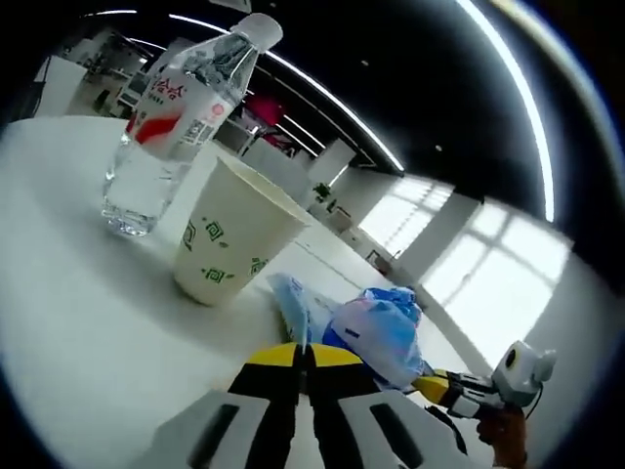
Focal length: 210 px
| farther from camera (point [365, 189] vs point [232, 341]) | point [365, 189] |
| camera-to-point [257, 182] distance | 14.5 centimeters |
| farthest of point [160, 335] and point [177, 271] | point [177, 271] |
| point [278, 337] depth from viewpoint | 15.5 centimeters |
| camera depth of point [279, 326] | 16.7 centimeters |
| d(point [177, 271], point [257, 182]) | 8.5 centimeters |
